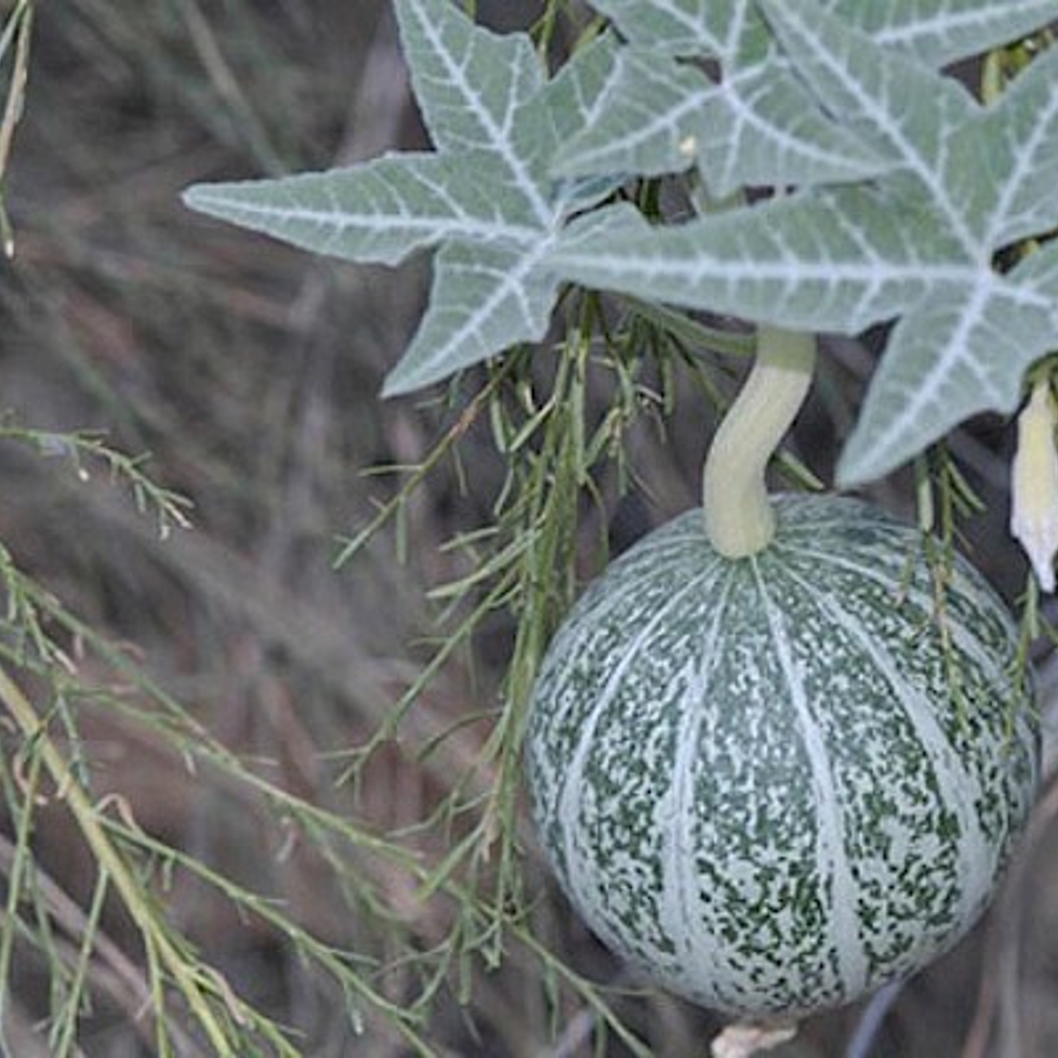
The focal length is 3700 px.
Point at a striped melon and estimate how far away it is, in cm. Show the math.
Pixel: (781, 757)
Opposite edges: (580, 911), (993, 593)
Apparent span = √((993 - 580)² + (911 - 593)²) = 521 px
Real span ≈ 9.2 cm
Depth = focal length × real span / apparent span = 3700 × 9.2 / 521 = 65.3 cm
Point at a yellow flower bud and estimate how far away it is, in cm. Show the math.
Pixel: (1038, 485)
Opposite edges: (1038, 384), (1046, 591)
Apparent span = √((1046 - 1038)² + (591 - 384)²) = 207 px
Real span ≈ 3.3 cm
Depth = focal length × real span / apparent span = 3700 × 3.3 / 207 = 59.0 cm
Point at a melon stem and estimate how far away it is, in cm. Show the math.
Pixel: (755, 443)
Opposite edges: (720, 554), (789, 331)
Apparent span = √((789 - 720)² + (554 - 331)²) = 233 px
Real span ≈ 4.0 cm
Depth = focal length × real span / apparent span = 3700 × 4.0 / 233 = 63.5 cm
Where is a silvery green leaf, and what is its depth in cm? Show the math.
Pixel: (784, 260)
Opposite edges: (556, 265), (969, 265)
Apparent span = 969 - 556 = 413 px
Real span ≈ 6.4 cm
Depth = focal length × real span / apparent span = 3700 × 6.4 / 413 = 57.3 cm
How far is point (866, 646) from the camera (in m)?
0.652
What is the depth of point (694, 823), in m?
0.646
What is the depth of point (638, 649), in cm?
65.3
